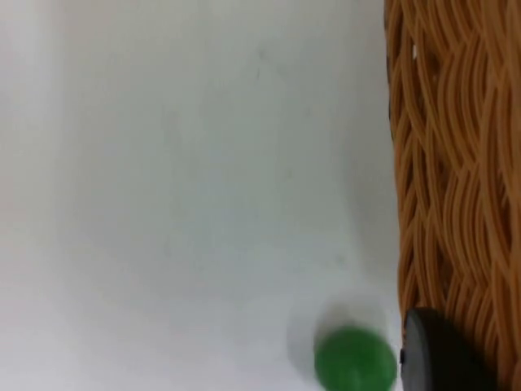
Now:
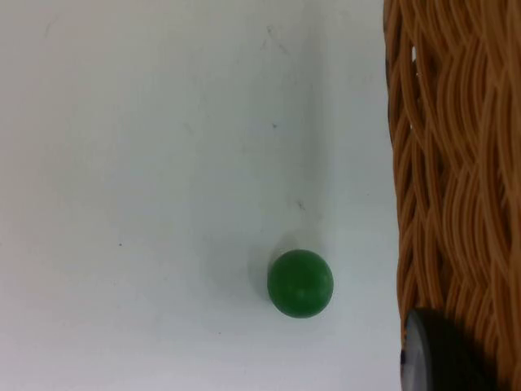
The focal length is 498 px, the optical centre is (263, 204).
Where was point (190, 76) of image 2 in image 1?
[171, 130]
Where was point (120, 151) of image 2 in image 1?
[102, 249]
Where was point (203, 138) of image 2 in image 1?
[202, 203]
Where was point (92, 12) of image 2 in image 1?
[30, 84]
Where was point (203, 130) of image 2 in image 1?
[201, 193]
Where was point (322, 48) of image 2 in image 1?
[336, 41]
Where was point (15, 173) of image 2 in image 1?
out of view
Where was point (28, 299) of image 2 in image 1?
out of view
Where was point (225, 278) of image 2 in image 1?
[261, 369]
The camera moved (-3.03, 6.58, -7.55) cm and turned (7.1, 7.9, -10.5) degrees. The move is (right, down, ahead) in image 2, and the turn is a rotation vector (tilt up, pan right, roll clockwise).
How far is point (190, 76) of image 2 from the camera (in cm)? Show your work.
In image 1: (171, 130)
Lens distortion: small
Corrected for the turn = (171, 130) rotated by (-7.1, -7.9, 10.5) degrees = (110, 168)
Parallax in y = 168 - 76 = 92 px
Pixels from centre = 168 - 204 = -36 px
Depth = (focal length * move down - pixels from centre * move ahead) / parallax = (498 * 6.58 - (-36) * (-7.55)) / 92 = (3276.84 - 271.8) / 92 = 3005.04 / 92 = 32.7 cm
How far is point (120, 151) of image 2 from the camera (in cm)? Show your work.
In image 1: (102, 249)
Lens distortion: small
Corrected for the turn = (102, 249) rotated by (-7.1, -7.9, 10.5) degrees = (7, 277)
Parallax in y = 277 - 151 = 126 px
Pixels from centre = 277 - 204 = 73 px
Depth = (focal length * move down - pixels from centre * move ahead) / parallax = (498 * 6.58 - 73 * (-7.55)) / 126 = (3276.84 - (-551.15)) / 126 = 3827.99 / 126 = 30.4 cm
